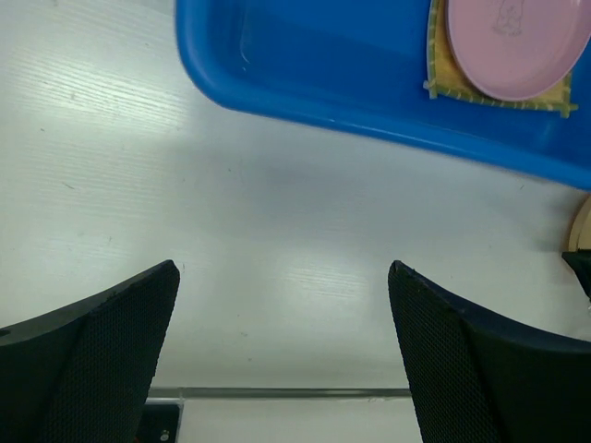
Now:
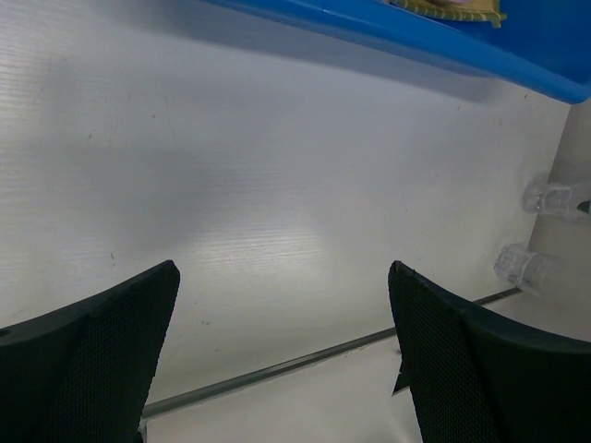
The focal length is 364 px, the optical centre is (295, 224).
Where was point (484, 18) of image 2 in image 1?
[550, 108]
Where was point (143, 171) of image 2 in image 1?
[216, 208]
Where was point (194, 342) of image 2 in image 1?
[232, 347]
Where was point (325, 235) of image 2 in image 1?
[361, 284]
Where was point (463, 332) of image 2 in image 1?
on the gripper
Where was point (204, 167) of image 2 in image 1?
[262, 211]
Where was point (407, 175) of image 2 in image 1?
[454, 244]
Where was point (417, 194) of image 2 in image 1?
[465, 263]
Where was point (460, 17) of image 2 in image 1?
[522, 107]
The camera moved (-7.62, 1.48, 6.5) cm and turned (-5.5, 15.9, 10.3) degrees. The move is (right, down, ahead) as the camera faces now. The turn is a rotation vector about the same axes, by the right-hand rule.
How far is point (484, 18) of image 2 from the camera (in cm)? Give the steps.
In image 1: (550, 108)
Lens distortion: small
With the camera's turn undone = (550, 108) rotated by (5.5, -15.9, -10.3) degrees = (404, 54)
Parallax in x = 404 − 484 = -80 px
Pixels from centre = 404 − 295 = 109 px
Depth = (focal length × move right − pixels from centre × move ahead) ÷ parallax = (364 × (-7.62) − 109 × 6.5) ÷ (-80) = (-2773.68 − 708.5) ÷ (-80) = -3482.18 ÷ (-80) = 43.5 cm
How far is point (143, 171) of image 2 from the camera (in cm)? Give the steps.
In image 1: (216, 208)
Lens distortion: small
With the camera's turn undone = (216, 208) rotated by (5.5, -15.9, -10.3) degrees = (94, 195)
Parallax in x = 94 − 143 = -49 px
Pixels from centre = 94 − 295 = -201 px
Depth = (focal length × move right − pixels from centre × move ahead) ÷ parallax = (364 × (-7.62) − (-201) × 6.5) ÷ (-49) = (-2773.68 − (-1306.5)) ÷ (-49) = -1467.18 ÷ (-49) = 29.9 cm
